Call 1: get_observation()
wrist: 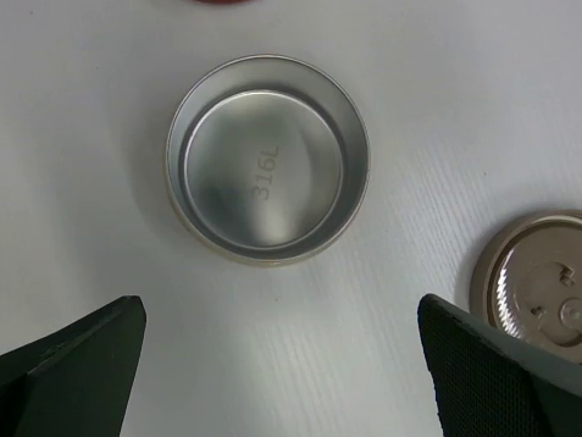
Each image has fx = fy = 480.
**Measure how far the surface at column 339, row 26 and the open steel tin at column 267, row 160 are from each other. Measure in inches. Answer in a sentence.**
The surface at column 339, row 26 and the open steel tin at column 267, row 160 are 3.9 in apart.

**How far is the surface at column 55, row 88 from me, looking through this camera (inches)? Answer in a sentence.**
In camera coordinates, the surface at column 55, row 88 has a depth of 11.4 in.

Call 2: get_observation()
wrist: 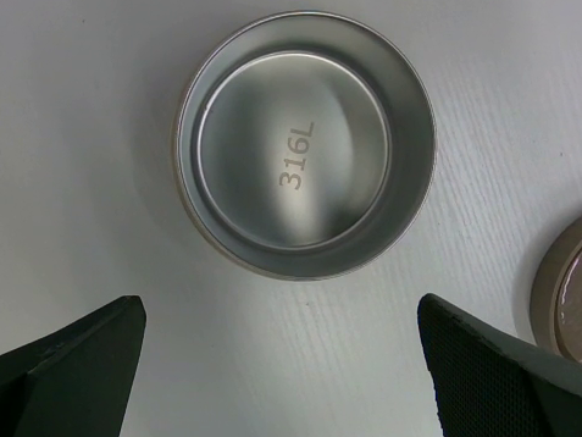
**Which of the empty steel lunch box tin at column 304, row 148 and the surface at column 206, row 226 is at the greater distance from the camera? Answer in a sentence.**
Out of the empty steel lunch box tin at column 304, row 148 and the surface at column 206, row 226, the one further from the camera is the empty steel lunch box tin at column 304, row 148.

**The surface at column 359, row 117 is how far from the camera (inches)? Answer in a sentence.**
The camera sees the surface at column 359, row 117 at a depth of 9.6 in.

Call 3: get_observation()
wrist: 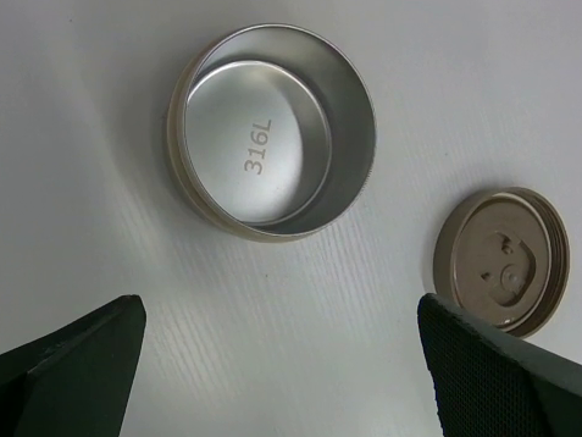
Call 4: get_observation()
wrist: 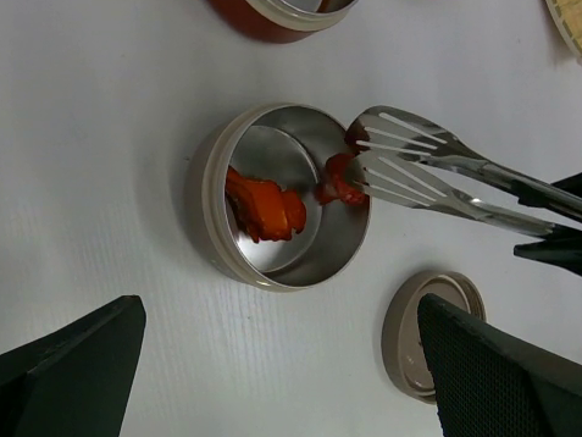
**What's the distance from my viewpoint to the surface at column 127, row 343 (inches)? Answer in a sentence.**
Along the camera's viewing axis, the surface at column 127, row 343 is 5.2 in out.

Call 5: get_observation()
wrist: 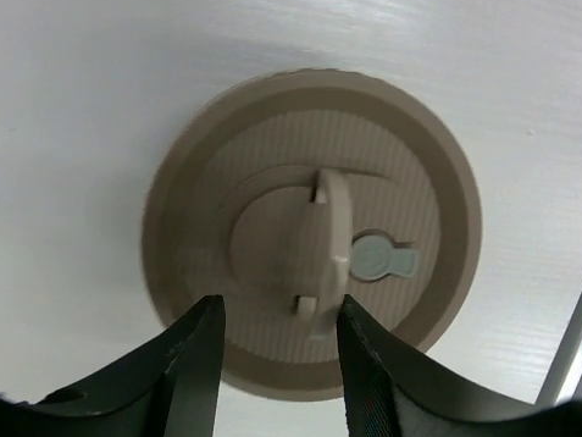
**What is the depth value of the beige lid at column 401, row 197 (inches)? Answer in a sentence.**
Relative to the camera, the beige lid at column 401, row 197 sits at a depth of 6.3 in.

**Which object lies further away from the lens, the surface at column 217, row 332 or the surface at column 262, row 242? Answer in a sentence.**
In this photo, of the surface at column 217, row 332 and the surface at column 262, row 242, the more distant one is the surface at column 262, row 242.

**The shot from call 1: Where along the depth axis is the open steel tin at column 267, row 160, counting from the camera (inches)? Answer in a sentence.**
The scene depth at the open steel tin at column 267, row 160 is 11.8 in.

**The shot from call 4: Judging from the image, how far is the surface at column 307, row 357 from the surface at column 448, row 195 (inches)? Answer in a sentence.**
The surface at column 307, row 357 and the surface at column 448, row 195 sit about 6.5 in from each other.

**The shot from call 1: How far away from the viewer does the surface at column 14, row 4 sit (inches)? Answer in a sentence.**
The scene depth at the surface at column 14, row 4 is 11.4 in.

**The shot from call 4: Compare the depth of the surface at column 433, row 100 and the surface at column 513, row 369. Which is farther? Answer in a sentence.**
When the surface at column 433, row 100 and the surface at column 513, row 369 are compared by camera distance, the farther is the surface at column 433, row 100.

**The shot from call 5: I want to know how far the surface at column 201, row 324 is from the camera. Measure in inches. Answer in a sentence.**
The picture puts the surface at column 201, row 324 at a depth of 4.5 in.

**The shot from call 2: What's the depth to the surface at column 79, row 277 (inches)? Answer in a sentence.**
From the lens, the surface at column 79, row 277 is about 9.6 in away.

